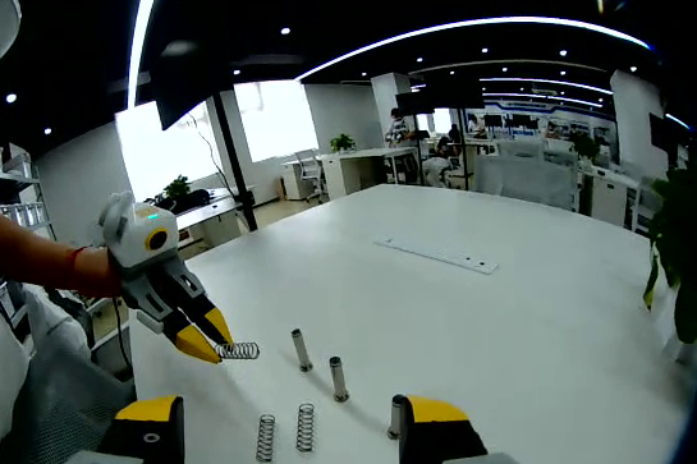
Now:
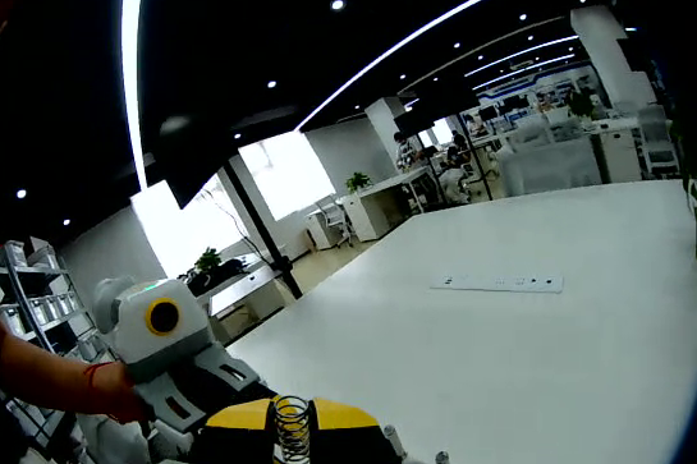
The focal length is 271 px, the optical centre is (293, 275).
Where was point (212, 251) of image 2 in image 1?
[184, 179]
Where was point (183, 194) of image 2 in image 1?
[169, 118]
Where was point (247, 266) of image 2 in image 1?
[214, 198]
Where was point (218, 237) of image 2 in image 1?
[192, 166]
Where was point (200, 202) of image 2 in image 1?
[183, 129]
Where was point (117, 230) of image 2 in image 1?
[95, 145]
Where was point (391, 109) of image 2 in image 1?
[398, 85]
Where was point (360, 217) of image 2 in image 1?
[335, 178]
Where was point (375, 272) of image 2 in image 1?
[330, 221]
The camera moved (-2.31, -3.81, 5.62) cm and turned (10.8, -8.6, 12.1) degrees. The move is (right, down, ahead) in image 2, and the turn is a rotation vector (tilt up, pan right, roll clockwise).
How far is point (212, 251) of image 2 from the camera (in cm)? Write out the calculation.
Same point in image 1: (184, 179)
Lens distortion: too large to triangulate
Depth ≈ 315.5 cm
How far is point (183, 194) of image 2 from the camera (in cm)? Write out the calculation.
Same point in image 1: (169, 118)
Lens distortion: too large to triangulate
Depth ≈ 105.9 cm
